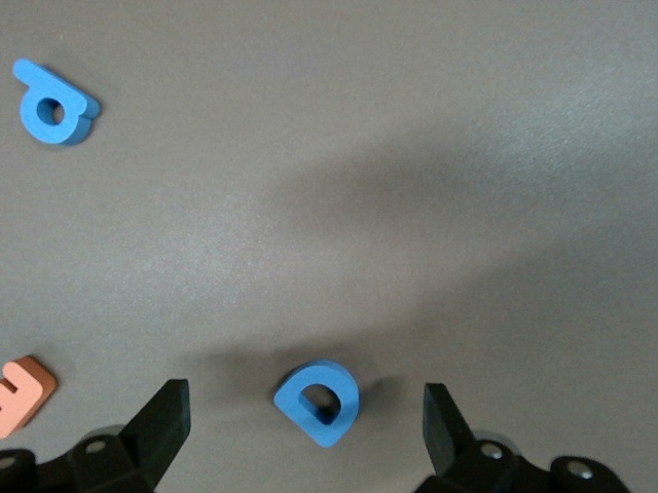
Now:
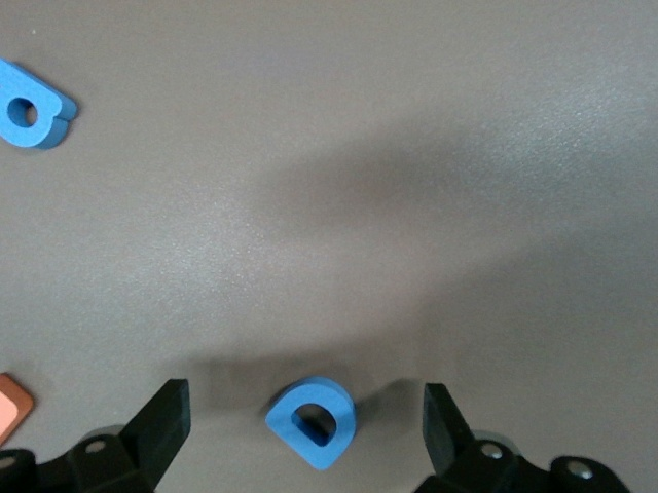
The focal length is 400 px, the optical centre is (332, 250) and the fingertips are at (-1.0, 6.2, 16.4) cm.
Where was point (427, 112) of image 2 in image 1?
[426, 111]
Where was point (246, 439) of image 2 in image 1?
[255, 418]
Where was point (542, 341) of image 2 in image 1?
[542, 338]
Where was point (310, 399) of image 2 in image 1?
[316, 380]
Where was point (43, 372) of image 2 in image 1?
[66, 354]
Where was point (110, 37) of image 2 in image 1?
[131, 41]
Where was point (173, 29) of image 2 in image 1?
[188, 33]
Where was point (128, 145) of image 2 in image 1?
[146, 141]
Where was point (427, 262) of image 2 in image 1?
[426, 251]
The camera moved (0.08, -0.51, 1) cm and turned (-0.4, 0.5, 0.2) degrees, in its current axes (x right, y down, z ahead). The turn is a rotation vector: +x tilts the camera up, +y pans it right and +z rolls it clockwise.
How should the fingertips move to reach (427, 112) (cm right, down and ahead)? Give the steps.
Same point in image 1: (426, 111)
Lens distortion: small
With the camera's turn undone = (426, 111) rotated by (0.4, -0.5, -0.2) degrees = (422, 108)
Disparity in x = 422 − 427 = -5 px, too small to triangulate
Depth ≈ 14.7 cm
Right of the camera = (x − centre x) × depth ÷ focal length = (427 − 332) × 14.7 ÷ 400 = 3.5 cm
Down from the camera = (y − centre y) × depth ÷ focal length = (112 − 250) × 14.7 ÷ 400 = -5.1 cm
From the fingertips = (right, down, depth) − fingertips = (3.5, -5.1, 14.7) − (-1.0, 6.2, 16.4) = (4.5, -11.3, -1.7) cm
Is that point where the fingertips would close? no
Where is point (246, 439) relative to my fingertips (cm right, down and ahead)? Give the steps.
Same point in image 1: (255, 418)
Lens distortion: small
With the camera's turn undone = (255, 418) rotated by (0.4, -0.5, -0.2) degrees = (252, 415)
Disparity in y = 415 − 439 = -24 px
Pixels from centre = 415 − 250 = 165 px
Depth = (focal length × move down − pixels from centre × move ahead) ÷ disparity = (400 × (-0.51) − 165 × 1) ÷ (-24) = (-204 − 165) ÷ (-24) = -369 ÷ (-24) = 15.4 cm
Right of the camera = (x − centre x) × depth ÷ focal length = (246 − 332) × 15.4 ÷ 400 = -3.3 cm
Down from the camera = (y − centre y) × depth ÷ focal length = (439 − 250) × 15.4 ÷ 400 = 7.3 cm
From the fingertips = (right, down, depth) − fingertips = (-3.3, 7.3, 15.4) − (-1.0, 6.2, 16.4) = (-2.3, 1.1, -1.0) cm
Is that point where the fingertips would close? maybe
